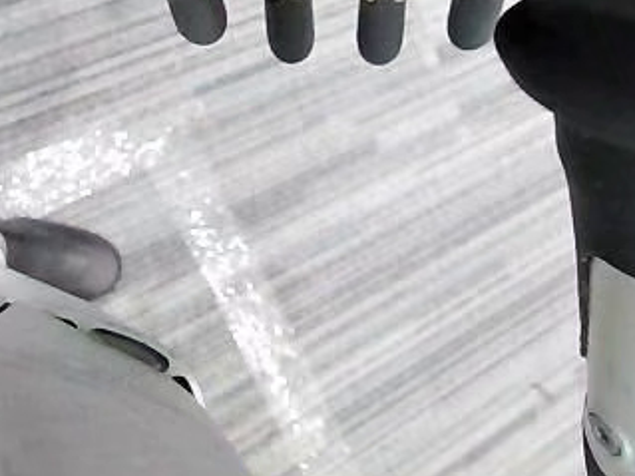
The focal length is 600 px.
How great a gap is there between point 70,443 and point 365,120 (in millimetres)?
482

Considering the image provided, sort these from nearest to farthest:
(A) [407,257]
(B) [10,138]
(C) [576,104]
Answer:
(C) [576,104] < (B) [10,138] < (A) [407,257]

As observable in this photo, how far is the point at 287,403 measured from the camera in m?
0.604

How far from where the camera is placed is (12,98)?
513mm

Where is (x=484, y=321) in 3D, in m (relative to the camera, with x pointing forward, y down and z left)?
(0.661, 0.091, -0.185)

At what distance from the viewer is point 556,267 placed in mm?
683

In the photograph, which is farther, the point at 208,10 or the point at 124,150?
the point at 124,150

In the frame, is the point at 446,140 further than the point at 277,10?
Yes

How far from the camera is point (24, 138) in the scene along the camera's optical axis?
1.697ft

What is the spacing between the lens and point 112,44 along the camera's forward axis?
52.9 centimetres

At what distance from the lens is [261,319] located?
1.934ft

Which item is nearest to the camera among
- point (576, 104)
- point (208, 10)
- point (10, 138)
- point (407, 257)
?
point (576, 104)

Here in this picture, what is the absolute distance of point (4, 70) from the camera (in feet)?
1.672

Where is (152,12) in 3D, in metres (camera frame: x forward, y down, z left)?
(0.536, -0.201, 0.146)

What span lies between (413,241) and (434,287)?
0.183 feet

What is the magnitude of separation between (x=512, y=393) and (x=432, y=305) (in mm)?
145

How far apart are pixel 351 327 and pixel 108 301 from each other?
23.1cm

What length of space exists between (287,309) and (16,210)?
0.252 m

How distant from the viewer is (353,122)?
598mm

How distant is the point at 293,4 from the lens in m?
0.174

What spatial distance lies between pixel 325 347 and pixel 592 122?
55.8 cm

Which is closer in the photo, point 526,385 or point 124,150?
point 124,150

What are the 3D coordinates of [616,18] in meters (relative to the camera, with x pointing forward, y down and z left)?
(0.058, -0.022, -0.030)
